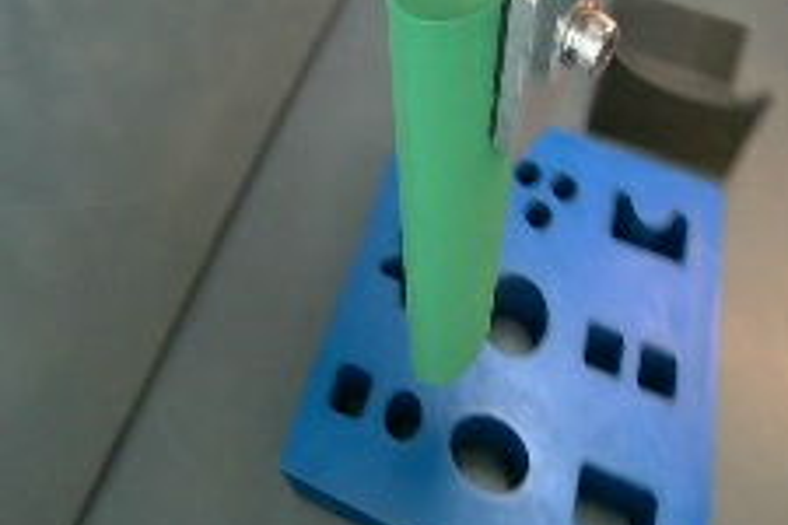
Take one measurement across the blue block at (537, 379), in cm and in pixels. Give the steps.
True size ≈ 23.5 cm
Endpoints: (313, 369), (712, 387)
Size in the image = √((712 - 313)² + (387 - 369)²) = 399 px
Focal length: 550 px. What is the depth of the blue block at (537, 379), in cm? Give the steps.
Distance from the camera = focal length × true size / size in the image = 550 × 23.5 / 399 = 32.4 cm
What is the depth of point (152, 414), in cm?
36.1
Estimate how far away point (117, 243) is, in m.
0.361
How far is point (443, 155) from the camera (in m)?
0.145
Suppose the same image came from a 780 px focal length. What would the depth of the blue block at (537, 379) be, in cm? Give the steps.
Distance from the camera = focal length × true size / size in the image = 780 × 23.5 / 399 = 45.9 cm
